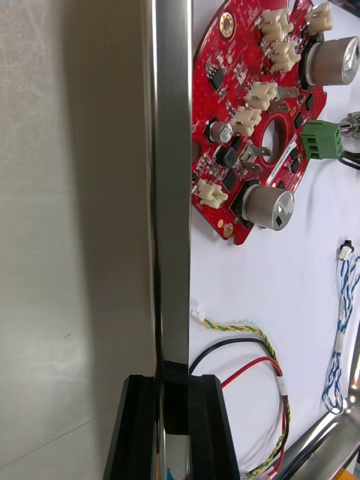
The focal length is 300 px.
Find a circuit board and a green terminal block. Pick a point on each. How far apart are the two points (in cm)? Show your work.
Circuit board: pixel (213, 52), depth ~ 11.6 cm
Green terminal block: pixel (316, 139), depth ~ 15.9 cm
Gap in the image plane ~ 6.5 cm
Depth gap = 15.9 - 11.6 = 4.3 cm
Distance = sqrt(gap in the image plane**2 + depth gap**2) = sqrt(6.5**2 + 4.3**2) = 7.8 cm
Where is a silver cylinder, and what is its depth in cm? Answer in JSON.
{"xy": [266, 207], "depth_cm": 13.7}
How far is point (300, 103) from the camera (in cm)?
15.4
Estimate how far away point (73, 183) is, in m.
0.098
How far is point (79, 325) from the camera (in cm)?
11.3
